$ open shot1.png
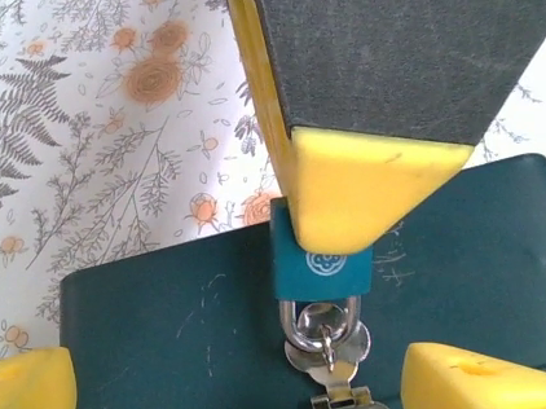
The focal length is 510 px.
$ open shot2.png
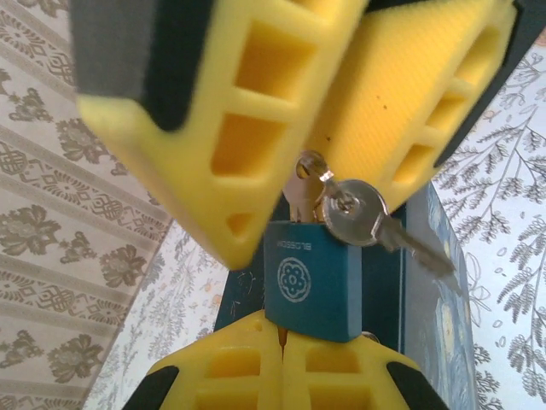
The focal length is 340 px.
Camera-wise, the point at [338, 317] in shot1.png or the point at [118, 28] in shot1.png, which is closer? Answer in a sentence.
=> Of the two, the point at [338, 317] in shot1.png and the point at [118, 28] in shot1.png, the one nearest the camera is the point at [338, 317] in shot1.png.
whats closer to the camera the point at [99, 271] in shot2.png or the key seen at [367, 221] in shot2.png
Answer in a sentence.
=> Between the point at [99, 271] in shot2.png and the key seen at [367, 221] in shot2.png, the one more in the foreground is the key seen at [367, 221] in shot2.png.
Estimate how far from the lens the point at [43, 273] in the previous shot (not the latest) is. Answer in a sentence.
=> The z-distance from the camera to the point at [43, 273] in the previous shot (not the latest) is 30.9 centimeters.
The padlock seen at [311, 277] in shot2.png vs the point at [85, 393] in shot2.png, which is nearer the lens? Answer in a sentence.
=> Between the padlock seen at [311, 277] in shot2.png and the point at [85, 393] in shot2.png, the lens is nearest to the padlock seen at [311, 277] in shot2.png.
